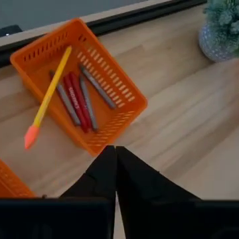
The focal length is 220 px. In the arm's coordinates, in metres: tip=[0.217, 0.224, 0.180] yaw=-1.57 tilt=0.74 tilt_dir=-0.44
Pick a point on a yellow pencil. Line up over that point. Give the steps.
Yellow pencil: pixel (48, 93)
Going straight down, the gripper lands at: (54, 177)
Gap right in the image: about -0.020 m
Gap up in the image: about 0.096 m
Image right, in the arm's axes = (cos(yaw), sin(yaw)) = (cos(-1.57), sin(-1.57)) = (0.001, -1.000)
Image up, in the arm's axes = (-sin(yaw), cos(yaw)) = (1.000, 0.001)
Move = gap right * image right + gap up * image up = -0.020 * (0.001, -1.000) + 0.096 * (1.000, 0.001) = (0.096, 0.020) m
Goal = tip + move = (0.217, 0.224) + (0.096, 0.020) = (0.313, 0.244) m
Length of the move = sqrt(0.096^2 + 0.020^2) = 0.098 m
Lined up already (within 0.02 m)? 0.098 >= 0.02, so no
